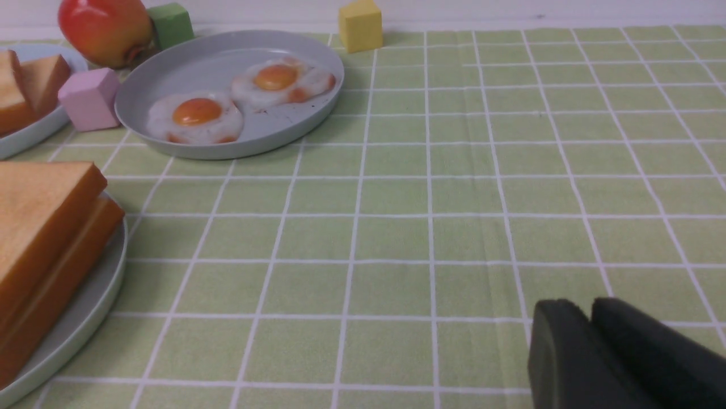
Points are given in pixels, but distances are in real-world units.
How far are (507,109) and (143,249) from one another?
0.946 feet

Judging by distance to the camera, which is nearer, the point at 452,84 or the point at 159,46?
the point at 452,84

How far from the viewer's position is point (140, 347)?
10.59 inches

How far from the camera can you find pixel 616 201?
0.33 m

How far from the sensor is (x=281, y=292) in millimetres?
291

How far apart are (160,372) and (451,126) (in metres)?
0.27

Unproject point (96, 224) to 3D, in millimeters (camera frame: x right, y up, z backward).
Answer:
(-157, -6, -293)

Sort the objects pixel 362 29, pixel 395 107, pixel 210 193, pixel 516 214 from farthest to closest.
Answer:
pixel 362 29 → pixel 395 107 → pixel 210 193 → pixel 516 214

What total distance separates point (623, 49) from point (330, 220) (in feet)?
1.10

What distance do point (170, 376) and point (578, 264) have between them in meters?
0.23

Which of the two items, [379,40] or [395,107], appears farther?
[379,40]

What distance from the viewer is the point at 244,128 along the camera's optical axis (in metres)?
0.41

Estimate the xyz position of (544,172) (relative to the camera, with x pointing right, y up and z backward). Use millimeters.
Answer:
(117, 28, -354)

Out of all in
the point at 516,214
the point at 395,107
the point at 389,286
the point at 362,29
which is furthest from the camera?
the point at 362,29

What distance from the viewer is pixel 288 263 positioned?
1.005ft

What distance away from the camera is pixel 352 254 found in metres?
0.31

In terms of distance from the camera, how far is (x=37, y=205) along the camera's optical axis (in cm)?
27.5

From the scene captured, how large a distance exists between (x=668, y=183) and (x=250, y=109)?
0.31 m

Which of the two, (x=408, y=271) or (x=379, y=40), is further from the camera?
(x=379, y=40)

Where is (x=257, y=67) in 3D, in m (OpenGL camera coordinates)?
(-0.106, 0.134, -0.473)

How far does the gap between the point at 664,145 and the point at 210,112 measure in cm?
34.3

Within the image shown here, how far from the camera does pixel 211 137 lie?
393 millimetres

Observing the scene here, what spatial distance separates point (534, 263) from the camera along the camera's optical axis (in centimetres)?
29.6
